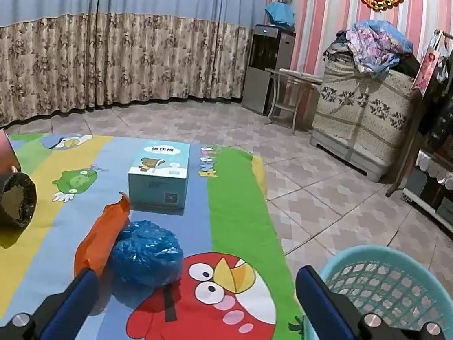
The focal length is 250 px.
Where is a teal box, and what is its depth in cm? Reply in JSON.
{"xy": [159, 169], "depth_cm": 30.2}
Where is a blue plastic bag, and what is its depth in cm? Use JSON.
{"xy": [146, 256], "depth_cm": 18.9}
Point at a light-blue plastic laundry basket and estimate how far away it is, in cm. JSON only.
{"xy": [383, 281], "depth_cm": 26.4}
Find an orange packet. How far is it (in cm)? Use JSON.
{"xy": [93, 250], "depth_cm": 19.3}
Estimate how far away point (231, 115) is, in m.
2.42
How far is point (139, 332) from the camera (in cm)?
17.7
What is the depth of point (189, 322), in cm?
19.0
